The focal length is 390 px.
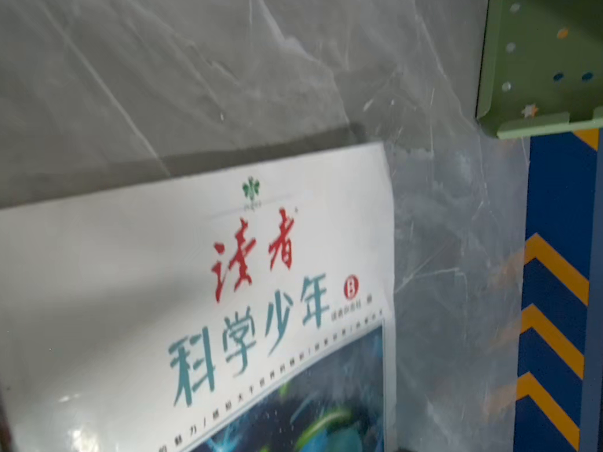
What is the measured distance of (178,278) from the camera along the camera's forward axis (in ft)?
0.392

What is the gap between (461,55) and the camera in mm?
331

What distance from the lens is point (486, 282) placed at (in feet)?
1.338

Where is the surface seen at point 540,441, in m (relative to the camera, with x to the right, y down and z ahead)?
(0.288, 0.257, 0.572)

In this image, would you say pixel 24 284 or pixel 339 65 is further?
pixel 339 65

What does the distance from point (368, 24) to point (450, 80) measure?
0.386 ft

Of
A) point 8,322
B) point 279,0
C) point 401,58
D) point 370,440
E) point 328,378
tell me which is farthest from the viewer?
point 401,58

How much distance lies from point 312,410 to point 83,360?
0.114 m

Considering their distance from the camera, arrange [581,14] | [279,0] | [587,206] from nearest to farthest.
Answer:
[279,0], [581,14], [587,206]

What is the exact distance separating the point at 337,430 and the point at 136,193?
15.0cm

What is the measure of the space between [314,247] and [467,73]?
0.232m

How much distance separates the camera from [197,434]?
0.409ft

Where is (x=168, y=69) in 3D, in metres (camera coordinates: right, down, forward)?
(-0.042, -0.046, 0.119)

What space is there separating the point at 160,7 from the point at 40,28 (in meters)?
0.040

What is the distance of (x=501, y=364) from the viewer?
470mm

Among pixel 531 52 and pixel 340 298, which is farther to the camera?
pixel 531 52

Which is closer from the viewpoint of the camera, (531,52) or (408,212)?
(408,212)

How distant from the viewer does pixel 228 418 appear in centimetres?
13.6

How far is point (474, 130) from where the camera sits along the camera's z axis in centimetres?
36.3

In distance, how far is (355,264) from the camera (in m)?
0.204

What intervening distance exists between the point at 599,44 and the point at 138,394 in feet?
1.208

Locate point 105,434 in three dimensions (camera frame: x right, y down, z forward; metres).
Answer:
(-0.055, 0.056, 0.098)

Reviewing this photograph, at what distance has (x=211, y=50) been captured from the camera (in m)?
0.134
